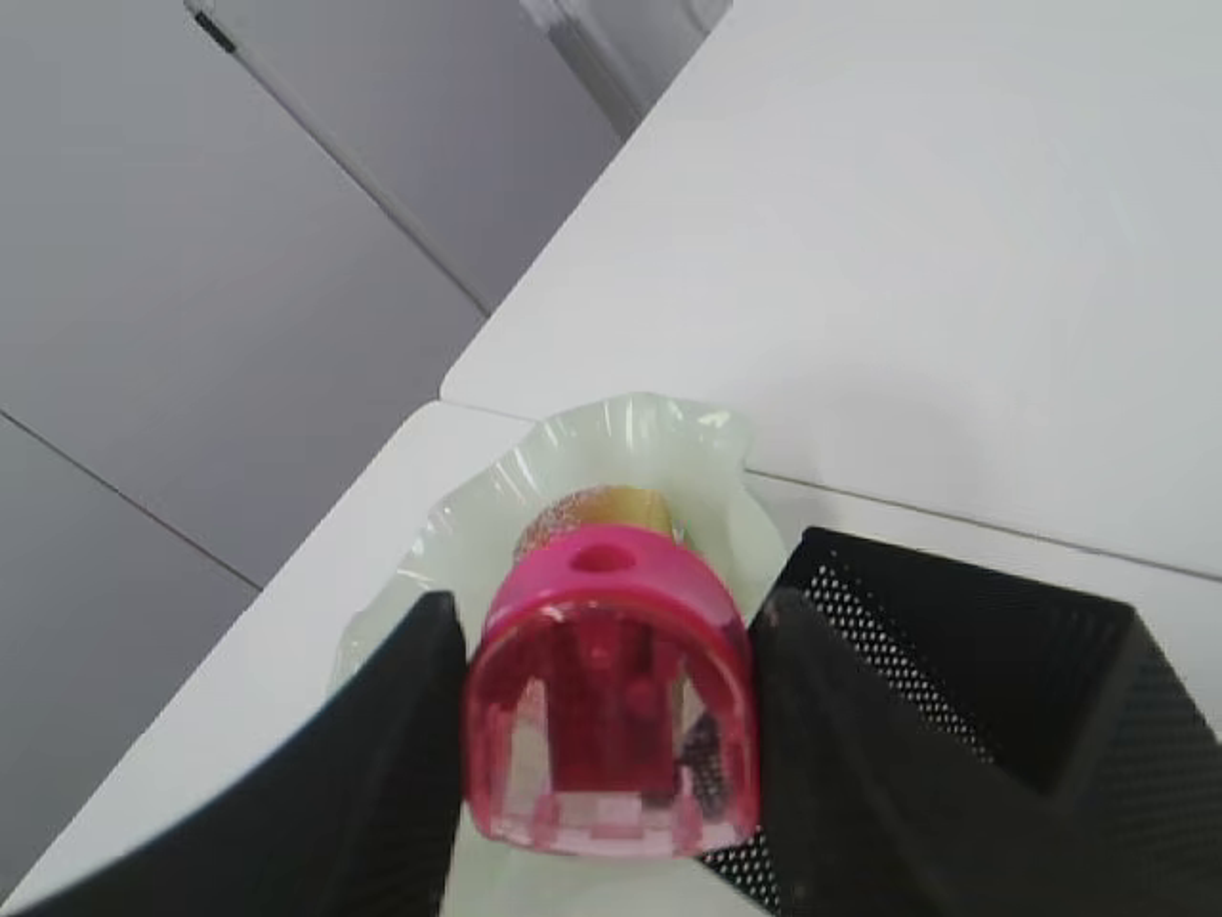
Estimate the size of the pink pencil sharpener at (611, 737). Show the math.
Real size ≈ 3.7 cm
Endpoints: (611, 526), (611, 854)
Apparent size = 854 − 526 = 328 px
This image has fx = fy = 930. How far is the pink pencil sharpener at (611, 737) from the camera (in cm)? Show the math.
Distance = focal length × real size ÷ apparent size = 930 × 3.7 ÷ 328 = 10.5 cm
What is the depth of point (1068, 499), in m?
0.302
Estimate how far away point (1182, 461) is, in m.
0.284
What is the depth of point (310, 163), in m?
1.017
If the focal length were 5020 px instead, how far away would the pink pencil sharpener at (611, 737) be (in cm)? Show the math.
Distance = focal length × real size ÷ apparent size = 5020 × 3.7 ÷ 328 = 56.6 cm
